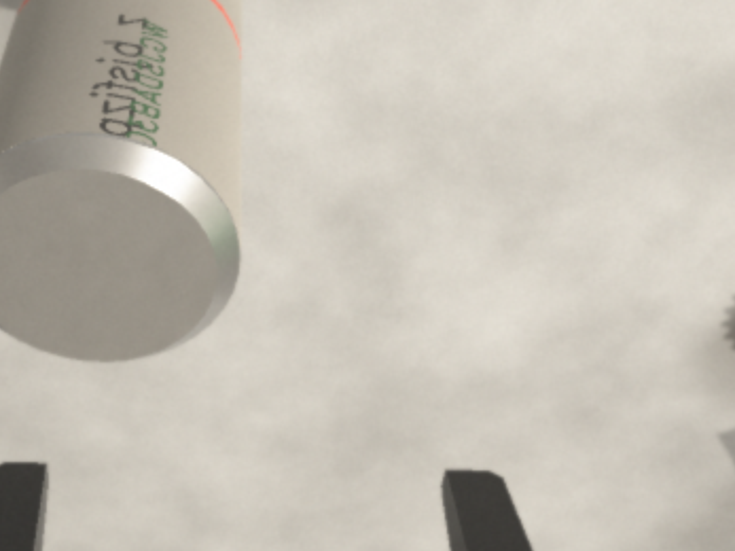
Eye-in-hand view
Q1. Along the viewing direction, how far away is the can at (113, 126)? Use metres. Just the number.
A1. 0.193

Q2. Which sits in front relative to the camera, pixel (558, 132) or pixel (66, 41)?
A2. pixel (66, 41)

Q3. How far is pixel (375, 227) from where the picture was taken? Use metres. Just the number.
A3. 0.374

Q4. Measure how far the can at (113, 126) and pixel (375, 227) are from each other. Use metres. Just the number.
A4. 0.187

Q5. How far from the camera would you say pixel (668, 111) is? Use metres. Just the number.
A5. 0.355

